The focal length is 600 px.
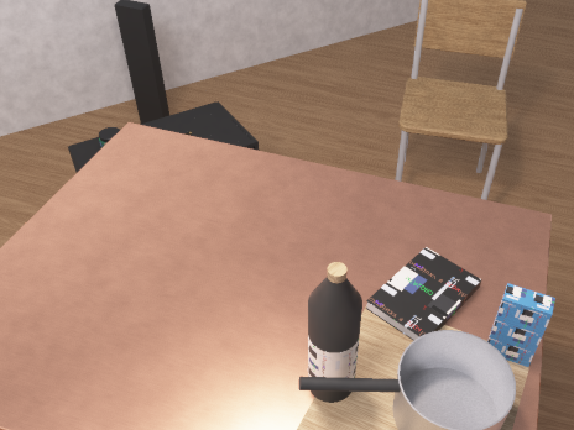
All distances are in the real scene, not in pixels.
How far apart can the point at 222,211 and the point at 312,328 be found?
0.582 meters

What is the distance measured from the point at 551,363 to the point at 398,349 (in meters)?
1.197

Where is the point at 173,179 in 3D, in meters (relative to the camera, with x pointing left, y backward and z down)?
(0.283, -1.583, -0.085)

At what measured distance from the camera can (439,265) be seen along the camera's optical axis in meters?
1.304

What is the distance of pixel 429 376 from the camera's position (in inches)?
43.93

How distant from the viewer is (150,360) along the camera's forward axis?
117.3cm

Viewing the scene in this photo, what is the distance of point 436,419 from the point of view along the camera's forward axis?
3.438 ft

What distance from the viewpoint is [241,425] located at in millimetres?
1062

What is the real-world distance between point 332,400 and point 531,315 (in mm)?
392

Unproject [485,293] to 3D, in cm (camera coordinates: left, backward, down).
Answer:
(-43.2, -127.2, 17.3)

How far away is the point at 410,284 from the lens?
4.145ft

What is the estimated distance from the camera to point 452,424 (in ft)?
3.410

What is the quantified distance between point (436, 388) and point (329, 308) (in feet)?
1.066

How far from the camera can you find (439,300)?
122.8 cm

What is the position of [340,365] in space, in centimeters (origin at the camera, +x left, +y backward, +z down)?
(-9.2, -101.0, 25.7)

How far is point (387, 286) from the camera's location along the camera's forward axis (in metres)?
1.262

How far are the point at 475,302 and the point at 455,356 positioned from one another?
195mm
